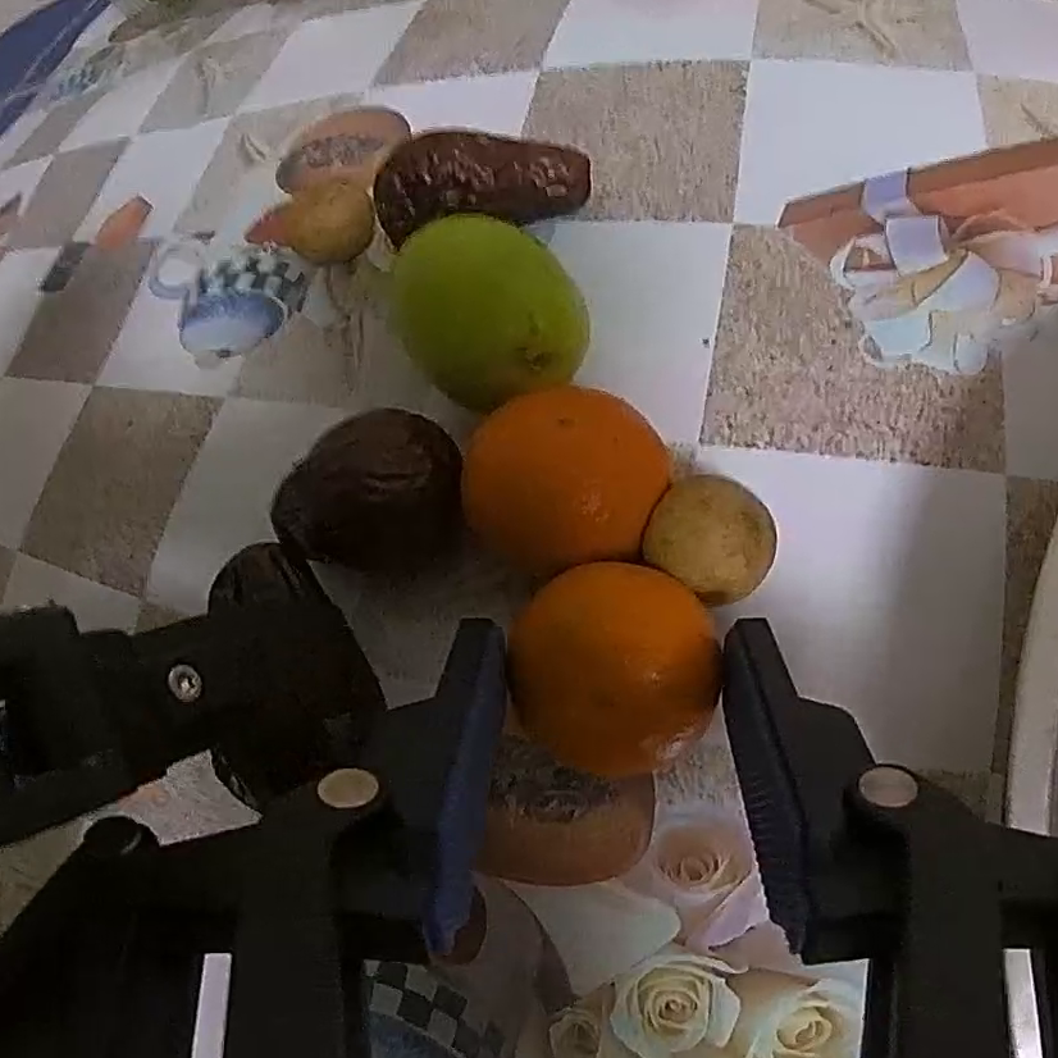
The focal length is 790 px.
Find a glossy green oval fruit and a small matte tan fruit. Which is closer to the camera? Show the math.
Glossy green oval fruit: pixel (488, 310), depth ≈ 15.3 cm
Small matte tan fruit: pixel (708, 541), depth ≈ 13.2 cm
Comparison: 13.2 < 15.3
Closer: small matte tan fruit
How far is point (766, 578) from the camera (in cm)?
14.9
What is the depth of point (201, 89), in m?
0.288
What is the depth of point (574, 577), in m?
0.125
